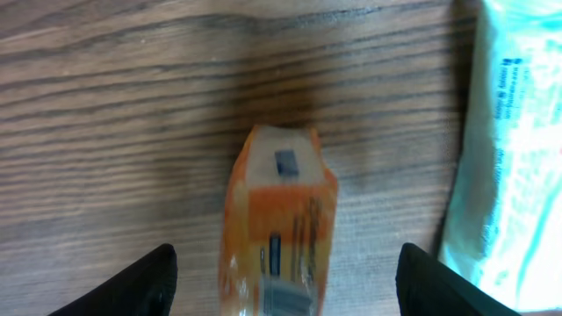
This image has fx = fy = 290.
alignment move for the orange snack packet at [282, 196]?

1 millimeter right, then 37 millimeters up

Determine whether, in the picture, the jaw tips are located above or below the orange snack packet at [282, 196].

below

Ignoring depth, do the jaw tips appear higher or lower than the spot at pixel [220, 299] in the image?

higher

